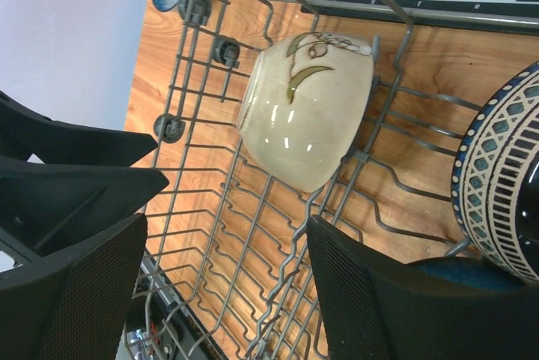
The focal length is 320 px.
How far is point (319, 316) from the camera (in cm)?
29.7
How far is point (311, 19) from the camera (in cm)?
30.6
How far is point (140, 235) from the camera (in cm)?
14.0
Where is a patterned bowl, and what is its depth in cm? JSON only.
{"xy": [504, 178], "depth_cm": 12.3}
